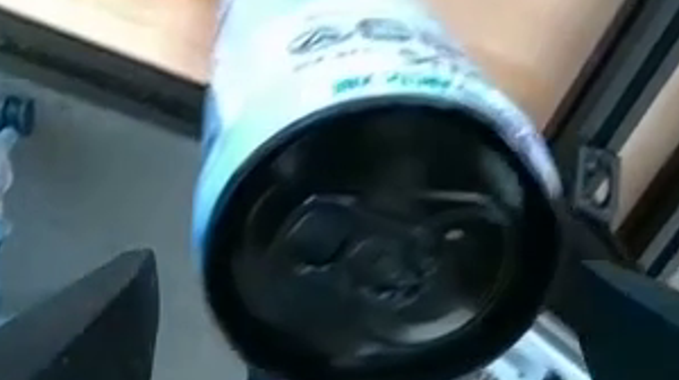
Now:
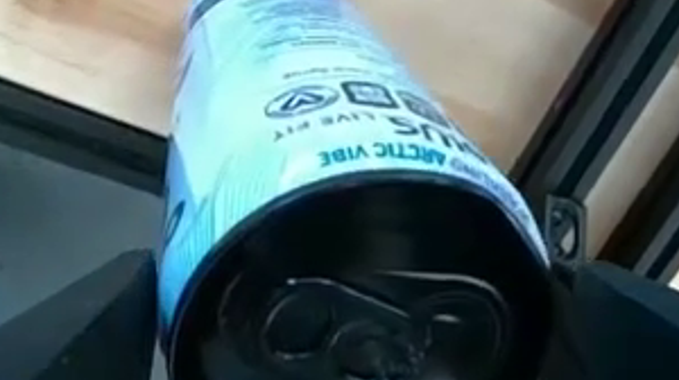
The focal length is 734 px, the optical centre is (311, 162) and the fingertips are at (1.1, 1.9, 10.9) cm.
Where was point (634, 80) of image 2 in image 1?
[672, 32]
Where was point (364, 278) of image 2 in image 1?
[379, 196]
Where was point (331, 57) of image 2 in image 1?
out of view
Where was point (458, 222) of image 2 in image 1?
[463, 145]
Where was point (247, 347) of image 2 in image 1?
[274, 260]
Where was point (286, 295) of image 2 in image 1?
[307, 211]
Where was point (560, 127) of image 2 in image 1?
[597, 79]
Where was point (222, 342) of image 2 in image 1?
[250, 256]
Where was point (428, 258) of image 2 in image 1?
[437, 178]
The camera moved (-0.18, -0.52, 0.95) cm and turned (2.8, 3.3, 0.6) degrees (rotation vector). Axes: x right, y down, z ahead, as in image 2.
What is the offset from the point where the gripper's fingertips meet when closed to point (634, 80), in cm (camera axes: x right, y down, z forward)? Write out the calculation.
Match in image 1: (672, 32)
Lens distortion: small
With the camera's turn undone = (672, 32) rotated by (-2.8, -3.3, -0.6) degrees = (617, 68)
Parallax in x = 617 − 634 = -17 px
Pixels from centre = 617 − 311 = 306 px
Depth = (focal length × move right − pixels from centre × move ahead) / parallax = (734 × (-0.18) − 306 × 0.95) / (-17) = (-132.12 − 290.7) / (-17) = -422.82 / (-17) = 24.9 cm
Right of the camera = (x − centre x) × depth / focal length = (634 − 311) × 24.9 / 734 = 11.0 cm
Down from the camera = (y − centre y) × depth / focal length = (80 − 162) × 24.9 / 734 = -2.8 cm
Offset = (right, down, depth) − fingertips = (11.0, -2.8, 24.9) − (1.1, 1.9, 10.9) = (9.9, -4.7, 14.0) cm
Between the fingers? no
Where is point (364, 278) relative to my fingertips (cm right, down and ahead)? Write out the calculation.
Match in image 1: (379, 196)
Lens distortion: small
With the camera's turn undone = (379, 196) rotated by (-2.8, -3.3, -0.6) degrees = (337, 231)
Parallax in y = 231 − 278 = -47 px
Pixels from centre = 231 − 162 = 69 px
Depth = (focal length × move down − pixels from centre × move ahead) / parallax = (734 × (-0.52) − 69 × 0.95) / (-47) = (-381.68 − 65.55) / (-47) = -447.23 / (-47) = 9.5 cm
Right of the camera = (x − centre x) × depth / focal length = (364 − 311) × 9.5 / 734 = 0.7 cm
Down from the camera = (y − centre y) × depth / focal length = (278 − 162) × 9.5 / 734 = 1.5 cm
Offset = (right, down, depth) − fingertips = (0.7, 1.5, 9.5) − (1.1, 1.9, 10.9) = (-0.4, -0.4, -1.4) cm
Between the fingers? yes
